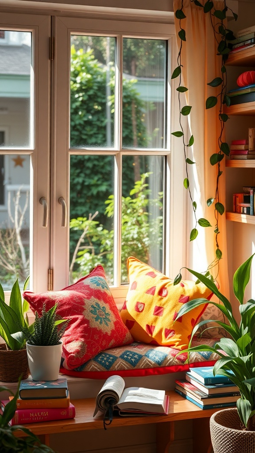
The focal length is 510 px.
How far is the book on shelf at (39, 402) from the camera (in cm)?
205.1
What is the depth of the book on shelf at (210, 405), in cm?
225.0
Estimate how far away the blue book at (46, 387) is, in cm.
205.3
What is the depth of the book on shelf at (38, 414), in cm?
204.9
